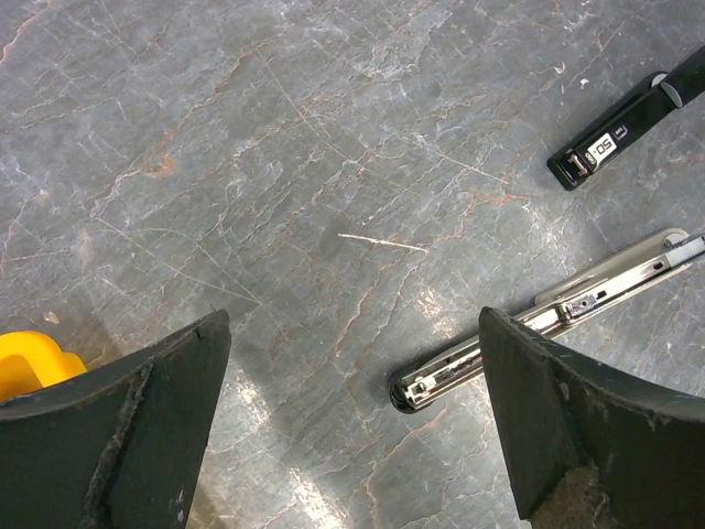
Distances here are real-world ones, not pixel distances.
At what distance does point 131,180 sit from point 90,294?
8.4 centimetres

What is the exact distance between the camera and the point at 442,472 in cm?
31.0

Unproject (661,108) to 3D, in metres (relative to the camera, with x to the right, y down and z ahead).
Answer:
(0.229, -0.119, 0.324)

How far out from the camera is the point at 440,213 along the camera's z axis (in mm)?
335

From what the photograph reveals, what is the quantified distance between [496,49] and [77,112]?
0.329 meters

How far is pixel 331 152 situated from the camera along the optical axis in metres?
0.328

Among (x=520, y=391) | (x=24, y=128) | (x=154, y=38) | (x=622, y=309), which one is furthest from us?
(x=622, y=309)

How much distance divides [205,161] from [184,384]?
0.237 meters

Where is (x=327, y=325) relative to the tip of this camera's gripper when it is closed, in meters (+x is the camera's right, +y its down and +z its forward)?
(-0.020, 0.024, 0.161)

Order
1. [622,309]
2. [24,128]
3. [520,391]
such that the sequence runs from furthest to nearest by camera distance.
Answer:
[622,309] → [24,128] → [520,391]

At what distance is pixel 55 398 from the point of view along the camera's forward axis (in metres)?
0.077

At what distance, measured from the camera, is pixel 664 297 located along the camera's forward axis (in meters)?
0.357

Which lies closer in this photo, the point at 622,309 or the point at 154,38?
the point at 154,38

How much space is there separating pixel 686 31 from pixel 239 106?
0.412m

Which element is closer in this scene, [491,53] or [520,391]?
[520,391]

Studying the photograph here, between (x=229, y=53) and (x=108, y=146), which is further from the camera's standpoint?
(x=229, y=53)

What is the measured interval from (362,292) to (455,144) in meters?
0.141

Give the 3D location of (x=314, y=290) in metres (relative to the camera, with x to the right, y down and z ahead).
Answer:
(-0.032, 0.018, 0.312)

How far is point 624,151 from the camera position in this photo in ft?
1.212

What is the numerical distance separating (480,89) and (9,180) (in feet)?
1.163

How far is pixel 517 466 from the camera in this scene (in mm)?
114

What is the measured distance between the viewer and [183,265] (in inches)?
11.82

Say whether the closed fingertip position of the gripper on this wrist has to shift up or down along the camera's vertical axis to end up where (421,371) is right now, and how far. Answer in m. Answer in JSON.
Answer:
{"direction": "down", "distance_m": 0.053}

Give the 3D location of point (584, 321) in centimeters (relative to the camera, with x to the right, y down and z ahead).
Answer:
(18.0, 4.5, 34.3)

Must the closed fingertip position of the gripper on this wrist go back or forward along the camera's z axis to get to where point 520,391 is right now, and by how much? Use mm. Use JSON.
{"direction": "back", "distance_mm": 38}

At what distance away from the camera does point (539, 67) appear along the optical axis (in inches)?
14.43

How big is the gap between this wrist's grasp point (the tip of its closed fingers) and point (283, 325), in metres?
0.166
